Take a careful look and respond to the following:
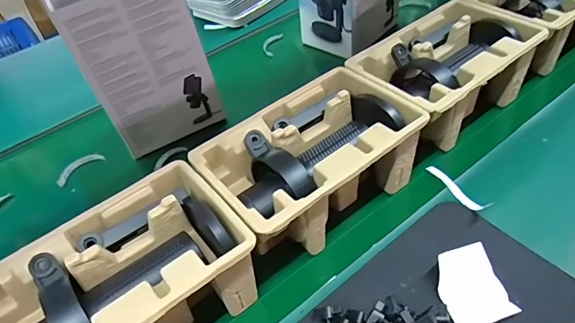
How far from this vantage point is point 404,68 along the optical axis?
0.564 metres

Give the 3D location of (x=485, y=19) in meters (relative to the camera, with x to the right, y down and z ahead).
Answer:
(0.271, -0.194, 0.585)

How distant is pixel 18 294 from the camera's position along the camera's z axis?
39.1 centimetres

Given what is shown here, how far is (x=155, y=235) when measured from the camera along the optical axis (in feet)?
1.399

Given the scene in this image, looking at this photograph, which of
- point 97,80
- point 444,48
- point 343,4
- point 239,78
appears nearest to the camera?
point 97,80

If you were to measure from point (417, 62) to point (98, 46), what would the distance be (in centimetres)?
38.9

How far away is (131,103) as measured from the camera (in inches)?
22.50

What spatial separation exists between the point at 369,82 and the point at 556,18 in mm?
285

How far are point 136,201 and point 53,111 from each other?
0.711 m

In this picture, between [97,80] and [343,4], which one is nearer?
[97,80]

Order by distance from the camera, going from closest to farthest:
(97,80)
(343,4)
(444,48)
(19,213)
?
(97,80) < (444,48) < (343,4) < (19,213)

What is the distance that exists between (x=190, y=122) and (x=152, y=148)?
0.068 meters

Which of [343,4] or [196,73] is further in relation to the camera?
[343,4]

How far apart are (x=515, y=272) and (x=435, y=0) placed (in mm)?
842

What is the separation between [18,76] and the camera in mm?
960

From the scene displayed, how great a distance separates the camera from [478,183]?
1.734ft

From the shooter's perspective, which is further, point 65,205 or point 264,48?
point 65,205

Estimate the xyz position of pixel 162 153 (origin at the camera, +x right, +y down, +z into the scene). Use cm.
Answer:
(-18.7, -1.2, 64.8)

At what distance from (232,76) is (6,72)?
53.6cm

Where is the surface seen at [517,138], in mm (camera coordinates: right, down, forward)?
(309, -31, 573)

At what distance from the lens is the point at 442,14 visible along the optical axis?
606 millimetres

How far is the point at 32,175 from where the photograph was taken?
1108 mm

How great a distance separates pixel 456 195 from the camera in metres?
0.503
